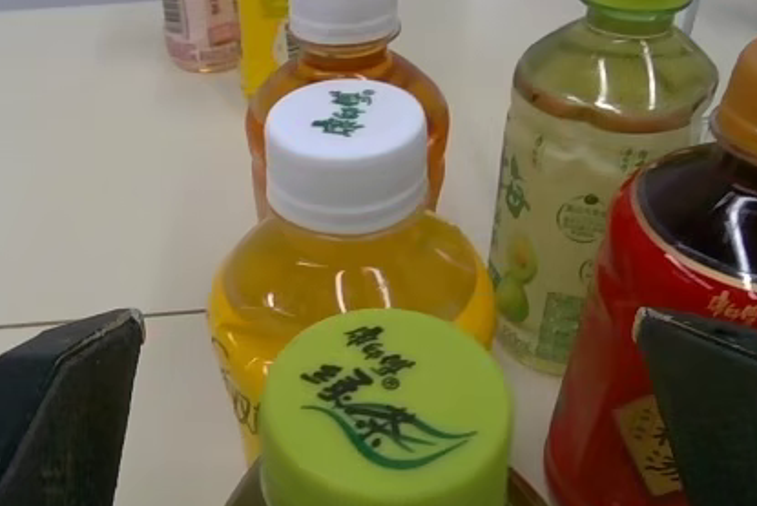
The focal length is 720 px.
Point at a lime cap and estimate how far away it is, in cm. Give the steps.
Pixel: (387, 408)
Endpoints: (261, 448), (509, 448)
Apparent span = 509 - 261 = 248 px
Real span ≈ 2.6 cm
Depth = focal length × real span / apparent span = 720 × 2.6 / 248 = 7.5 cm
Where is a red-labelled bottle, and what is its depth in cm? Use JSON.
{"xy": [752, 227], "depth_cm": 14.9}
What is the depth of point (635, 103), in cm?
20.6
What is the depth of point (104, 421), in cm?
8.5
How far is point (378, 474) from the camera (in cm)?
7.1
